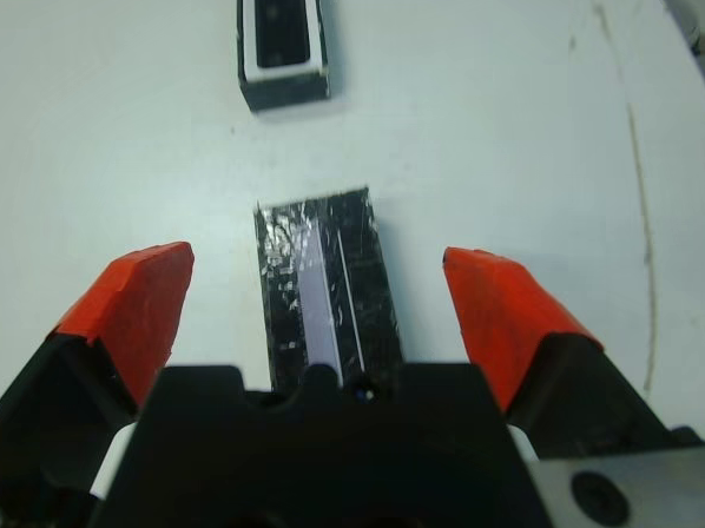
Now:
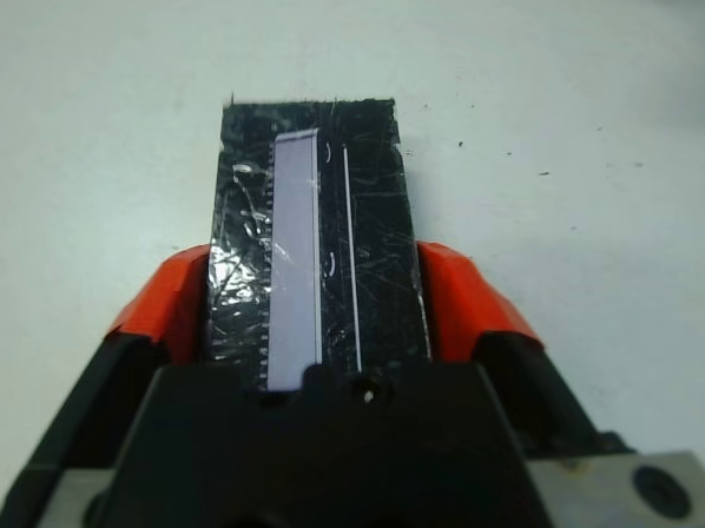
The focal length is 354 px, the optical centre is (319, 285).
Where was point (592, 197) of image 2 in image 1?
out of view
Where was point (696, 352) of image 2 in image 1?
[493, 26]
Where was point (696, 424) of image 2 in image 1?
[486, 56]
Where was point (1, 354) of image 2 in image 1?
[139, 74]
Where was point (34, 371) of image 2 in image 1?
[157, 78]
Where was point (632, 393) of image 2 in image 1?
[452, 46]
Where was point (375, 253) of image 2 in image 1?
moved
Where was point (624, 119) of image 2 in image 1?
out of view
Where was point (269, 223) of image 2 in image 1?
moved
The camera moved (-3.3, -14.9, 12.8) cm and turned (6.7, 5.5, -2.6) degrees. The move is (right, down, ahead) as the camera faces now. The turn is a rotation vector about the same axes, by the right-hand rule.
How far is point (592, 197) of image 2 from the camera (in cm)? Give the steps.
Match in image 1: out of view, so can't triangulate
Estimated depth ≈ 13.7 cm
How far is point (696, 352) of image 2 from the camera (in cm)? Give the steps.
Match in image 1: (493, 26)
Lens distortion: too large to triangulate
Estimated depth ≈ 11.3 cm
